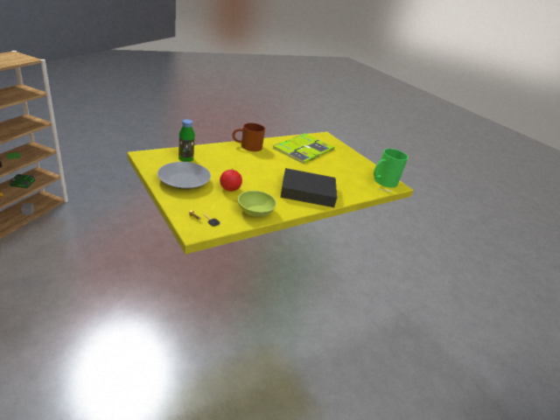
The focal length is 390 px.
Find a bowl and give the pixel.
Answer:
[256, 203]

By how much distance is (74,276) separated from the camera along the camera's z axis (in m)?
1.744

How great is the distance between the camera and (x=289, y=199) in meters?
1.171

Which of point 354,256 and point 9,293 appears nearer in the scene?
point 9,293

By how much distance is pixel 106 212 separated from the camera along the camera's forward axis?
2.163 m

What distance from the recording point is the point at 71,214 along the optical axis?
209.4 cm

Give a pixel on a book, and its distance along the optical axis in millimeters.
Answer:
(304, 148), 1474 millimeters

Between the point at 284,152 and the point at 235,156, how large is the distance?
0.190m

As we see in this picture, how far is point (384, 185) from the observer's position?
1.346 m

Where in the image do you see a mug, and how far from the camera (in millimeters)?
(251, 137), 1372 millimeters

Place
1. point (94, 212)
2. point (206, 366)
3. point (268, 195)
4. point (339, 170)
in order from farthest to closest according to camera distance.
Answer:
point (94, 212), point (206, 366), point (339, 170), point (268, 195)

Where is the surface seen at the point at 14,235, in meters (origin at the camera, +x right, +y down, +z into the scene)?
(-1.302, 0.127, 1.893)

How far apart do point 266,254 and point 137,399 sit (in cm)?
96.0

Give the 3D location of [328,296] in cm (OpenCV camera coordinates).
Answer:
(24.1, 42.7, 191.4)

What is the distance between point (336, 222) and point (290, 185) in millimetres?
1351

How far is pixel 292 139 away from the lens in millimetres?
1525

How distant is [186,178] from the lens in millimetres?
1167

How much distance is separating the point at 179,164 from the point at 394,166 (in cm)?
70.4

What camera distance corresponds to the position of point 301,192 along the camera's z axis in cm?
115.4

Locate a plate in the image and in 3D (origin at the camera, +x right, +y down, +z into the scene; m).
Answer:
[184,175], at (-0.292, -0.105, 1.177)

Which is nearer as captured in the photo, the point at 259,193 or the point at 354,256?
the point at 259,193
